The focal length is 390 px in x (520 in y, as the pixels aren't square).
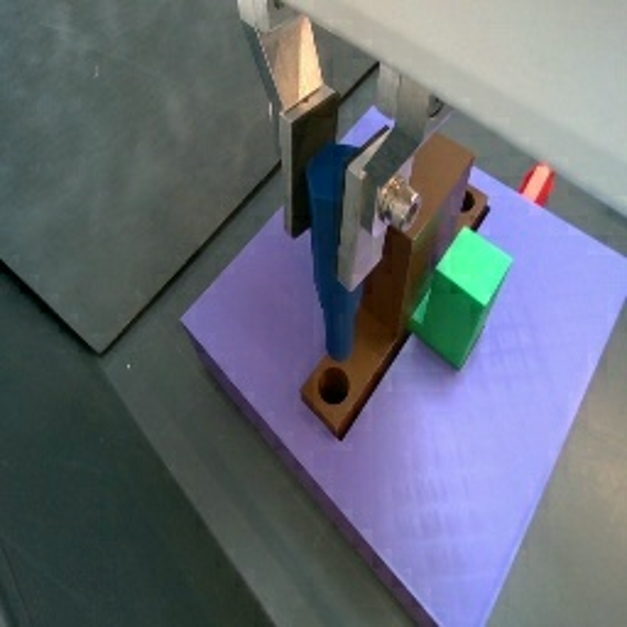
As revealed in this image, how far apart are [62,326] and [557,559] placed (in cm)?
39.3

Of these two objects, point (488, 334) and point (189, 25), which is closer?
point (488, 334)

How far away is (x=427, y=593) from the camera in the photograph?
193mm

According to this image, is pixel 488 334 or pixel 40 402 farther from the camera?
pixel 488 334

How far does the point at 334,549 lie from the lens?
9.98 inches

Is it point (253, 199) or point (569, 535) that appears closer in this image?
point (569, 535)

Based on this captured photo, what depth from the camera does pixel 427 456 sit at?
8.74 inches

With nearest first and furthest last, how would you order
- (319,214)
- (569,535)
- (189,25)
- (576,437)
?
(319,214) < (569,535) < (576,437) < (189,25)

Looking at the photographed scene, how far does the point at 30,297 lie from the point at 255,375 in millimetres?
213

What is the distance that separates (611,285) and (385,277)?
165 mm

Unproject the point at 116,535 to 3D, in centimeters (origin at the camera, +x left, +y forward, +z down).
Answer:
(9.5, 19.1, 8.3)

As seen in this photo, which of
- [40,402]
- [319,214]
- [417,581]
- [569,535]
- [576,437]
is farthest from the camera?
[576,437]

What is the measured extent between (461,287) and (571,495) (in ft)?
0.491

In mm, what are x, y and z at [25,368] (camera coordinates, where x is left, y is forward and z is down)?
(174, 236, 24)

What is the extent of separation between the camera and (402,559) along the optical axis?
201 mm

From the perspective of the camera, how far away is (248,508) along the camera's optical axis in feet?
0.886

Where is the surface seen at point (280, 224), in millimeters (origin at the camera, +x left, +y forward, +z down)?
(20, 306, -55)

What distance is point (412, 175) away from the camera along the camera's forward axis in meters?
0.208

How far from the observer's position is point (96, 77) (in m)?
0.320

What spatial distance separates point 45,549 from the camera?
15.1 cm

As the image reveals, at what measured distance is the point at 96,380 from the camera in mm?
306

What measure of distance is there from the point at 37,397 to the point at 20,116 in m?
0.181

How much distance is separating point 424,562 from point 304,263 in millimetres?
167
